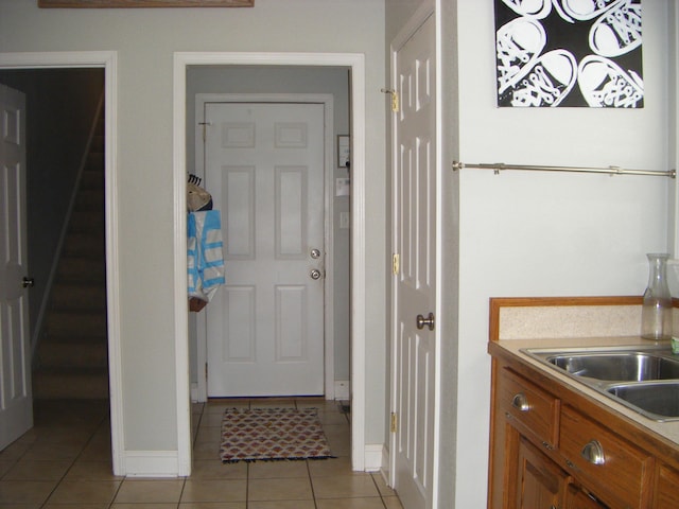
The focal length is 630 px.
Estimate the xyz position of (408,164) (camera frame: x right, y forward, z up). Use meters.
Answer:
(0.29, 2.67, 0.38)

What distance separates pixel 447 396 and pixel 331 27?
191cm

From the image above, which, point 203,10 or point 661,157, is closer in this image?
point 661,157

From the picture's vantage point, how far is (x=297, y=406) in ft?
14.1

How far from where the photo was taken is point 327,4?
3096mm

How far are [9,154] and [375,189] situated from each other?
2138 mm

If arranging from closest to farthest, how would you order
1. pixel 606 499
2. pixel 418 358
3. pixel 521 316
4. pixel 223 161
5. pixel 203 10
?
pixel 606 499 < pixel 521 316 < pixel 418 358 < pixel 203 10 < pixel 223 161

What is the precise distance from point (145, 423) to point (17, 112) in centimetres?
201

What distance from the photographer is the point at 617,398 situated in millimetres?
1444

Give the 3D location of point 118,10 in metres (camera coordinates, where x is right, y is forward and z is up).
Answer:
(-1.07, 3.04, 1.18)

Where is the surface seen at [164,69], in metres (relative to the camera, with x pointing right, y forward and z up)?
(-0.85, 3.06, 0.90)

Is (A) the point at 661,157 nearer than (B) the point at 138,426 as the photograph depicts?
Yes

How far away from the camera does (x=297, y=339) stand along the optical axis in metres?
4.44

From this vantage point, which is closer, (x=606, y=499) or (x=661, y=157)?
(x=606, y=499)

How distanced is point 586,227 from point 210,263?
2.11 m

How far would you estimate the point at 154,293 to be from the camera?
3.12 m

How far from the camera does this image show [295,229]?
4.41 m

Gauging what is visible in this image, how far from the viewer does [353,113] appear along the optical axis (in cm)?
313

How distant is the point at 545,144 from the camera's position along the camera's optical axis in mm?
2049

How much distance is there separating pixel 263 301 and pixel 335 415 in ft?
3.04

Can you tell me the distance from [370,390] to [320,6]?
1.94m

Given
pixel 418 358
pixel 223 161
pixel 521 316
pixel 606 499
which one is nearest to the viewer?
pixel 606 499

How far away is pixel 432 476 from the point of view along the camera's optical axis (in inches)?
90.2
